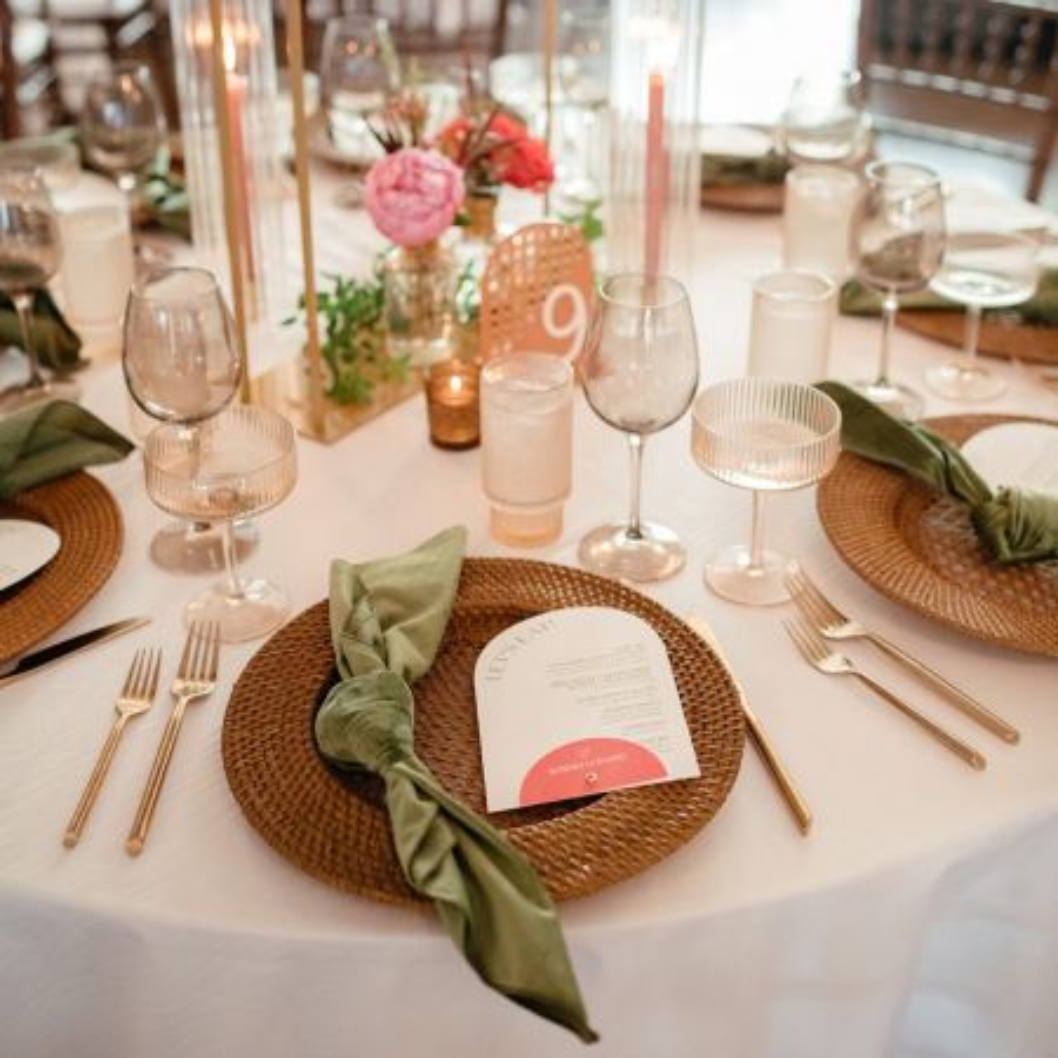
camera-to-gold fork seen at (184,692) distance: 1.35 metres.
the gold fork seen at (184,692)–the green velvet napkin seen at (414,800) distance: 0.24 metres.
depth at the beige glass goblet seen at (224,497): 1.38 metres.
